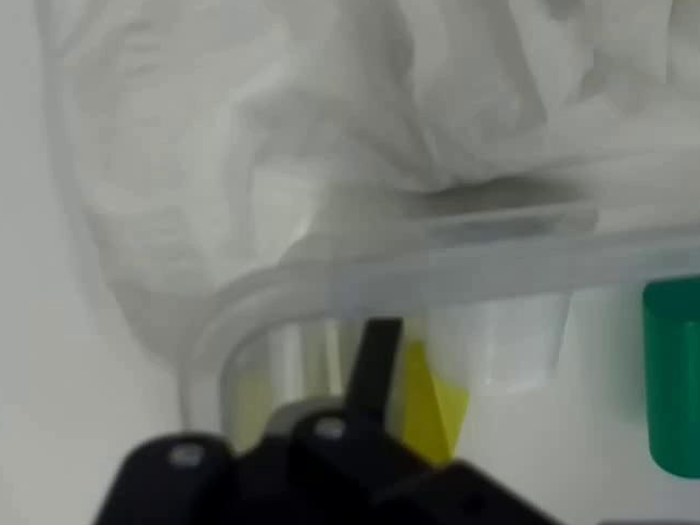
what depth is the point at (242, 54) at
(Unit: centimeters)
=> 20.6 cm
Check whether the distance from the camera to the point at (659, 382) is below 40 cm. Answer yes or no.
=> yes
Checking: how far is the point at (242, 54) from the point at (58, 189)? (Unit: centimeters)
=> 6.0 cm
